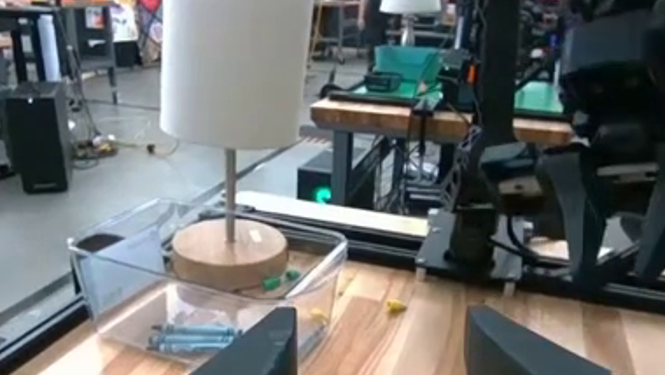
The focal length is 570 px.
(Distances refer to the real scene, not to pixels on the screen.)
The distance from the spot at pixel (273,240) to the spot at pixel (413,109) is 120 cm.
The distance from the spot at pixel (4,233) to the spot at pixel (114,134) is 198 cm.
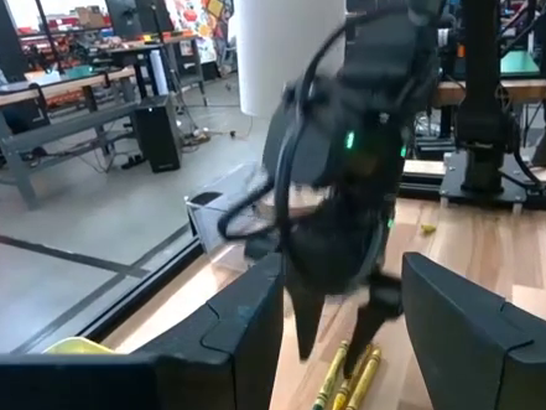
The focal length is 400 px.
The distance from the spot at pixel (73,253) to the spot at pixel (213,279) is 231 cm.
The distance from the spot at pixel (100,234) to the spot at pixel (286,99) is 273 cm.
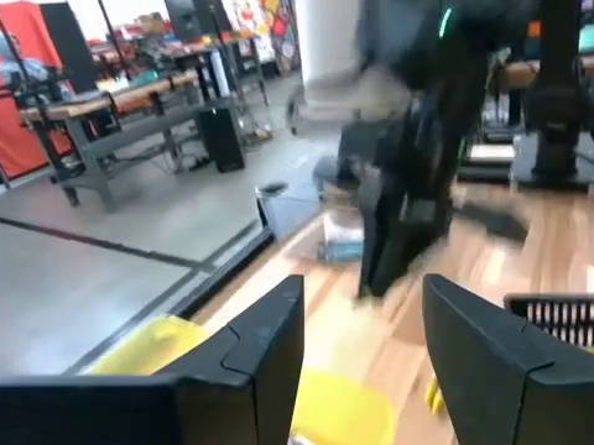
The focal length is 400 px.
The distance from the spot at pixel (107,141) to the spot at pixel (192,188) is 75 cm.
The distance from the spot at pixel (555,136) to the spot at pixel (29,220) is 412 cm.
